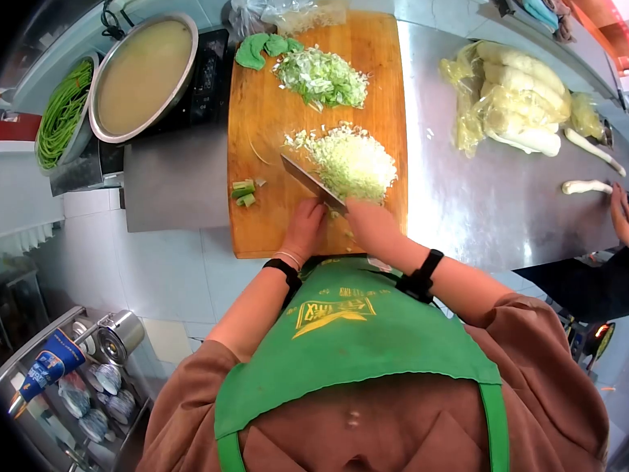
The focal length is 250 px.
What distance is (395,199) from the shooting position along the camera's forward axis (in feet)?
1.879

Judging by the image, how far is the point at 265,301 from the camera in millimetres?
402

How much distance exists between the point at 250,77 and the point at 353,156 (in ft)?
1.078

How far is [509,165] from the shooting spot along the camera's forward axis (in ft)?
1.968

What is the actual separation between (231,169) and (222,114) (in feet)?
0.472

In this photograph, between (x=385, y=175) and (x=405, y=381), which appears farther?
(x=385, y=175)

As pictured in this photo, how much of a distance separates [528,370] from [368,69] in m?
0.662

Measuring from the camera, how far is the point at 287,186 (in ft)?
1.865

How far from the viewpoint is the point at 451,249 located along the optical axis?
63.2cm

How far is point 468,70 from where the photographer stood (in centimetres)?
49.0

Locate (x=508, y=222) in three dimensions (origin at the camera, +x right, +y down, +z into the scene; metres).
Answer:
(0.612, -0.044, 0.618)

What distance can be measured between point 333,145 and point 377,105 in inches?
6.15

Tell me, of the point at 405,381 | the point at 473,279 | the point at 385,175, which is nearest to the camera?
the point at 405,381

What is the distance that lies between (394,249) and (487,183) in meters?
0.478

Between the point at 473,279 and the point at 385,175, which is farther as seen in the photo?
the point at 385,175

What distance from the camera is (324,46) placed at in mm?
501

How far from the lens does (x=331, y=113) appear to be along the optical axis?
1.754 feet

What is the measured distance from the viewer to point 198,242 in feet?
4.471

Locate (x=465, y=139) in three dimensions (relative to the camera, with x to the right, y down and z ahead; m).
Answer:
(0.404, -0.267, 0.551)

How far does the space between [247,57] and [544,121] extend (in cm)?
82.8

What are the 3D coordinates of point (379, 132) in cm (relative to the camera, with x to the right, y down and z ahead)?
(15.0, -24.6, 54.3)

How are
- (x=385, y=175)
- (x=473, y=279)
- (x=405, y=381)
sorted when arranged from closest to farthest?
(x=405, y=381) → (x=473, y=279) → (x=385, y=175)
